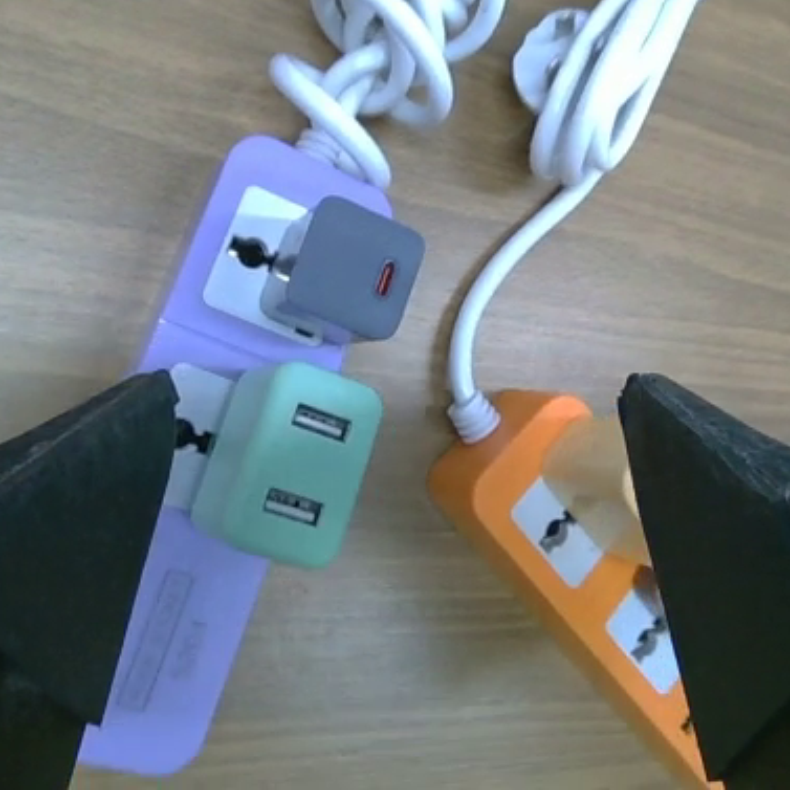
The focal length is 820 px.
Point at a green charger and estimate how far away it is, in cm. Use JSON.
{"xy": [279, 491], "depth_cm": 16.8}
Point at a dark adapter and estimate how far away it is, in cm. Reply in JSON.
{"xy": [344, 267], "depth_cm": 19.0}
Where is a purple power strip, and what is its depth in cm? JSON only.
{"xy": [200, 585], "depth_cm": 20.2}
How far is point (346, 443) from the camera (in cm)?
17.1
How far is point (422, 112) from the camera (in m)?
0.25
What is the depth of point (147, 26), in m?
0.24
